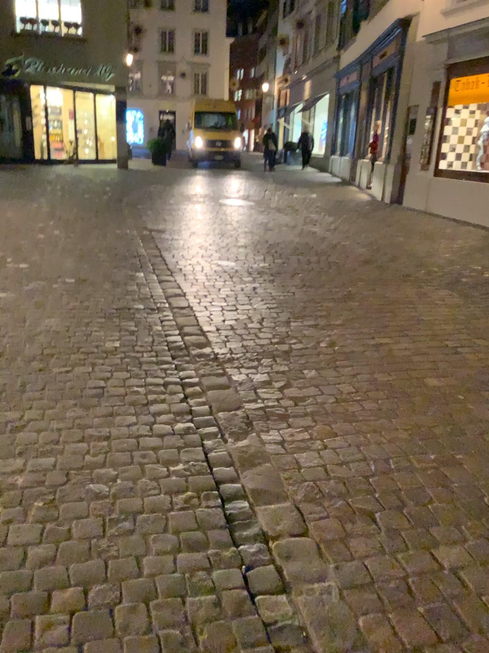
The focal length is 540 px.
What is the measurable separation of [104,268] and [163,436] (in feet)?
9.38

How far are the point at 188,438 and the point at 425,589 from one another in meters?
1.11

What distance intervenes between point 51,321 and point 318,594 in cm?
260

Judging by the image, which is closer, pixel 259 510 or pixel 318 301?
pixel 259 510

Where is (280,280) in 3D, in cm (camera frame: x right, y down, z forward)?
(33, -35, 488)

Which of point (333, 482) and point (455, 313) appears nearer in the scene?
point (333, 482)

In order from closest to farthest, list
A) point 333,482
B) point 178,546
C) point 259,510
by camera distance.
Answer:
point 178,546 < point 259,510 < point 333,482

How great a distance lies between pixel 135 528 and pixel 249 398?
3.56 ft

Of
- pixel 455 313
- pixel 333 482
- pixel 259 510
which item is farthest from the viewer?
pixel 455 313

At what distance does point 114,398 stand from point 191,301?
1665 mm

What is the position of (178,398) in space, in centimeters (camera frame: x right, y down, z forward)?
(-33, 39, 271)

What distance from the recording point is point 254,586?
1.62m

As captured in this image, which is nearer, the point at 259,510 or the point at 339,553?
the point at 339,553

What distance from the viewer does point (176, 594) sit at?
156 cm

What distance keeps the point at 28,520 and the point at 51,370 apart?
121 centimetres

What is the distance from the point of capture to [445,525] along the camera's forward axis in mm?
1906

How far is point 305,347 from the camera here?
345 centimetres

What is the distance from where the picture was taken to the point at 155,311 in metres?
3.93

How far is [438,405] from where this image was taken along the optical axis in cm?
277

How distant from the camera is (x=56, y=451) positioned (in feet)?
7.13

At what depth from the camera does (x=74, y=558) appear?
1.65m

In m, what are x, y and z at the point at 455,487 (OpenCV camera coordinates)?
(0.83, 0.65, 2.12)

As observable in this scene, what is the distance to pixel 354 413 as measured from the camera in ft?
8.71
